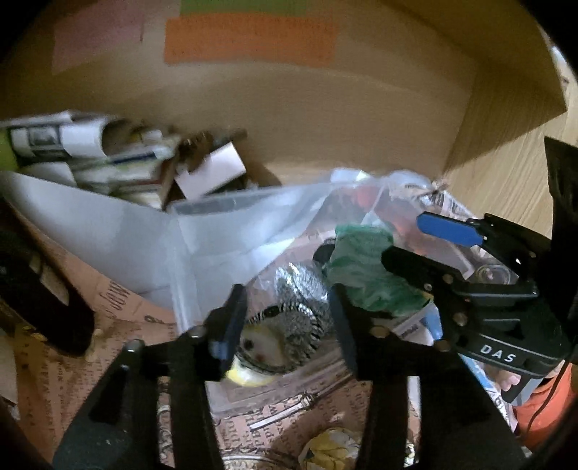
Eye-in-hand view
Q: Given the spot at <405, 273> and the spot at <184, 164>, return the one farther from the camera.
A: the spot at <184, 164>
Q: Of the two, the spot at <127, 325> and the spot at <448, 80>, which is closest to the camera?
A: the spot at <127, 325>
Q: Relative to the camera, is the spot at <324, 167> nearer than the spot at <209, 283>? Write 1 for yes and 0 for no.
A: 0
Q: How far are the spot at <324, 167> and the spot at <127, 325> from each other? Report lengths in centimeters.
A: 33.2 cm
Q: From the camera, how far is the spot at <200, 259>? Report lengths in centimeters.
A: 21.9 cm
